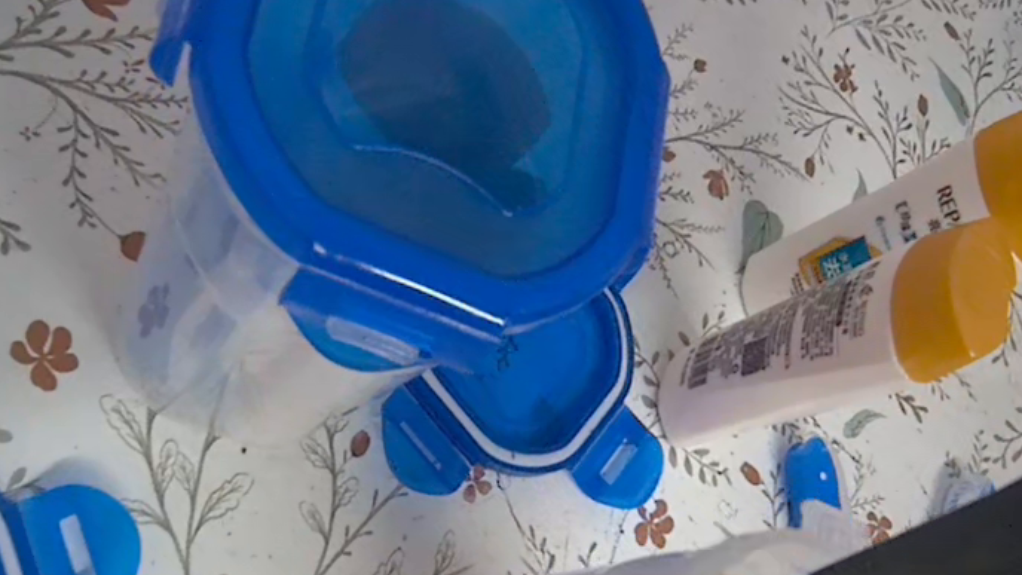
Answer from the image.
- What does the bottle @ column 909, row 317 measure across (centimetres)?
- To fit around the bottle @ column 909, row 317, the fingers should spread 3.3 cm.
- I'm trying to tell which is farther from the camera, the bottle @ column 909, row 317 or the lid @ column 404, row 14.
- Given the bottle @ column 909, row 317 and the lid @ column 404, row 14, the farther one from the lens is the bottle.
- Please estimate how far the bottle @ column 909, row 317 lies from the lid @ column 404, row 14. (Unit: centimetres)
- A straight line from the bottle @ column 909, row 317 to the lid @ column 404, row 14 would be 15.3 cm long.
